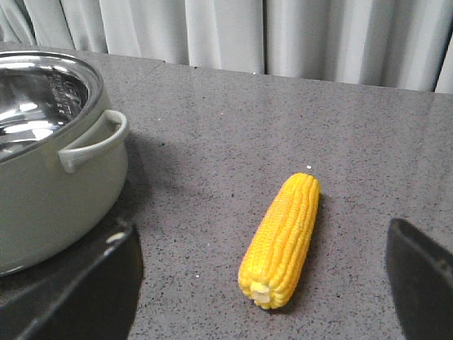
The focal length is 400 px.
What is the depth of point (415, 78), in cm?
67.5
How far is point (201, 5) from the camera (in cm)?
69.3
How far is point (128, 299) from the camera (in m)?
0.092
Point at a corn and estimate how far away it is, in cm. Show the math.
Pixel: (281, 238)
Opposite edges: (256, 230), (308, 249)
Size in the image = √((308 - 256)² + (249 - 230)²) = 55 px
Actual size ≈ 5.1 cm
Distance = focal length × actual size / size in the image = 400 × 5.1 / 55 = 37.1 cm
